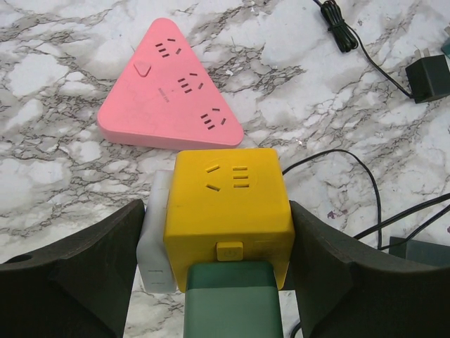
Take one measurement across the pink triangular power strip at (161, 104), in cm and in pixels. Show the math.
Actual size ≈ 11.5 cm
Edges: (107, 140), (207, 75)
Size in the image = sqrt((207 - 107)^2 + (140 - 75)^2) = 119 px
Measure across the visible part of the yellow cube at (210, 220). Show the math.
Actual size ≈ 5.6 cm
Edges: (166, 222), (291, 217)
Size in the image = sqrt((291 - 166)^2 + (222 - 217)^2) = 125 px
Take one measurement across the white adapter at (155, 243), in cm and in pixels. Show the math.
Actual size ≈ 6.2 cm
Edges: (153, 179), (157, 292)
Size in the image = sqrt((157 - 153)^2 + (292 - 179)^2) = 113 px
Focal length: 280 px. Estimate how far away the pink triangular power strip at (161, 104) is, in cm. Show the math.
Distance = focal length * actual size / size in the image = 280 * 11.5 / 119 = 27.1 cm
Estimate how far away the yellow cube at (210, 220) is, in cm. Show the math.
Distance = focal length * actual size / size in the image = 280 * 5.6 / 125 = 12.5 cm
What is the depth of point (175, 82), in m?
0.264
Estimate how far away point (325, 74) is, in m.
0.328
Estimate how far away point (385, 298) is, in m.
0.055
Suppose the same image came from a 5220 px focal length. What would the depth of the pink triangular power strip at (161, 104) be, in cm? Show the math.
Distance = focal length * actual size / size in the image = 5220 * 11.5 / 119 = 504.5 cm
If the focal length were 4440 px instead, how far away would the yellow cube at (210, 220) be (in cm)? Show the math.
Distance = focal length * actual size / size in the image = 4440 * 5.6 / 125 = 198.9 cm
